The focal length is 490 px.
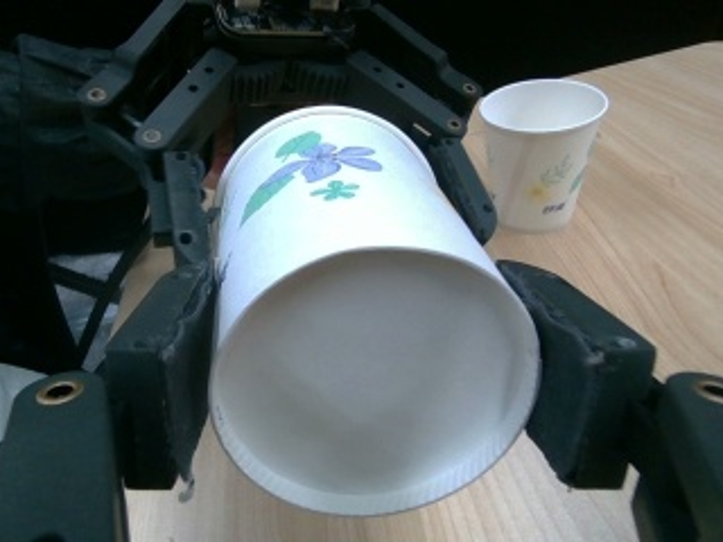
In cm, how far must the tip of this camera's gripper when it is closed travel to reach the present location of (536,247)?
25.2

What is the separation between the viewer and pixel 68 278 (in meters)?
1.236

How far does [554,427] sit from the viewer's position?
7.9cm

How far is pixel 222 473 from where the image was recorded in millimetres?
241

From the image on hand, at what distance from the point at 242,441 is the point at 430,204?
0.163 ft

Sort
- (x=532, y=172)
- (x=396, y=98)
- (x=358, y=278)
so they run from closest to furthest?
(x=358, y=278) → (x=396, y=98) → (x=532, y=172)

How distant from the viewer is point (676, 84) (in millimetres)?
475

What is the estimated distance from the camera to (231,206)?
101mm

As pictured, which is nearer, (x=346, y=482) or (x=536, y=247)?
(x=346, y=482)

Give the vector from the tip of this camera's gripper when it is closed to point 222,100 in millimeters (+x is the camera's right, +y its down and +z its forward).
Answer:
(-45, -64, 49)

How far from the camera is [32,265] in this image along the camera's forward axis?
407 millimetres

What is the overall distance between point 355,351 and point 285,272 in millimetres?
17

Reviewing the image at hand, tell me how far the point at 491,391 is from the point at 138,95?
0.135 metres

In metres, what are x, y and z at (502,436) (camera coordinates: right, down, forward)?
(0.023, 0.027, 0.083)

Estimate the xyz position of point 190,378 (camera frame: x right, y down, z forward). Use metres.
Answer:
(-0.026, 0.016, 0.073)

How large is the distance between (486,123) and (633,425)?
262mm

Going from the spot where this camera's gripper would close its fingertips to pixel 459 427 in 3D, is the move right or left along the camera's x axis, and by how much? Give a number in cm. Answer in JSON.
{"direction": "right", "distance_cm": 1.8}

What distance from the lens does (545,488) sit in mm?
218

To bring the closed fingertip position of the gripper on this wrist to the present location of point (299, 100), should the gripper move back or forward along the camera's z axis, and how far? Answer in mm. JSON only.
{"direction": "forward", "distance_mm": 68}

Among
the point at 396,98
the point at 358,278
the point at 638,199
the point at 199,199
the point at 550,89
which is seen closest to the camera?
the point at 358,278

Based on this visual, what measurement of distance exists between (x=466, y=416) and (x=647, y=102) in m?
0.475

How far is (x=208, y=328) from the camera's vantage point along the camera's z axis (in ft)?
0.263

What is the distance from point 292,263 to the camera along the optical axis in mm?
69

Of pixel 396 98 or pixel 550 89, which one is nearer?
pixel 396 98

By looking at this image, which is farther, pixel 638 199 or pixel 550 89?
pixel 638 199

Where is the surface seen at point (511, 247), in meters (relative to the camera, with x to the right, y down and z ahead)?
(0.099, -0.016, 0.339)

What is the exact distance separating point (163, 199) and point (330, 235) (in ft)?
0.258
